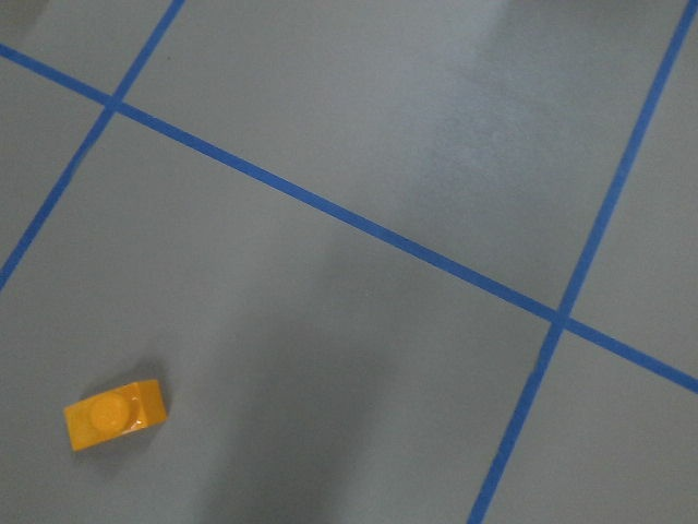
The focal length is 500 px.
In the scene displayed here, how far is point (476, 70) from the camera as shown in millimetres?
425

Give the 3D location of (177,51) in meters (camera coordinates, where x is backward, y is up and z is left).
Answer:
(-0.429, 0.178, 0.148)

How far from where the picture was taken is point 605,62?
0.425 meters

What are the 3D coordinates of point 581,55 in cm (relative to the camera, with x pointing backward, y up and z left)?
(-42.6, 17.4, -19.6)

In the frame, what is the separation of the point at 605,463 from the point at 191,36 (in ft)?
1.554

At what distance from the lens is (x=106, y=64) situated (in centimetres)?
42.8

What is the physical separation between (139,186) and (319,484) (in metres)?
0.270

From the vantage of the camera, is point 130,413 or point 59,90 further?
point 59,90

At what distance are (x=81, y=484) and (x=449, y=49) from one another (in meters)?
0.447

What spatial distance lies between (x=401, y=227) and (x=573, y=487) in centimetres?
22.9

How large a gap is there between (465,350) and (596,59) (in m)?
0.271

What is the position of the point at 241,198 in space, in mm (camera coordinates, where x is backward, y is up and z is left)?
(-406, 50, 88)

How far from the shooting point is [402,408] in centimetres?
37.6

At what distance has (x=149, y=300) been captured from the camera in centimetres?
39.1

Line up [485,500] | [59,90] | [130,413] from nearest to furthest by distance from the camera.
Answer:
[130,413]
[485,500]
[59,90]

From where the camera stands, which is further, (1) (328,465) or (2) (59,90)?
(2) (59,90)

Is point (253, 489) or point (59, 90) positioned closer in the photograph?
point (253, 489)

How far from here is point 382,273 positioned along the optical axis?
0.394 m

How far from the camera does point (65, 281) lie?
1.292 feet

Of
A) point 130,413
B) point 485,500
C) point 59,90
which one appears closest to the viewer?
point 130,413

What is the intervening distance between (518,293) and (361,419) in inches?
6.07

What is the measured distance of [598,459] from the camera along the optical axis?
36.9 centimetres

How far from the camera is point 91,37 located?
1.418 ft
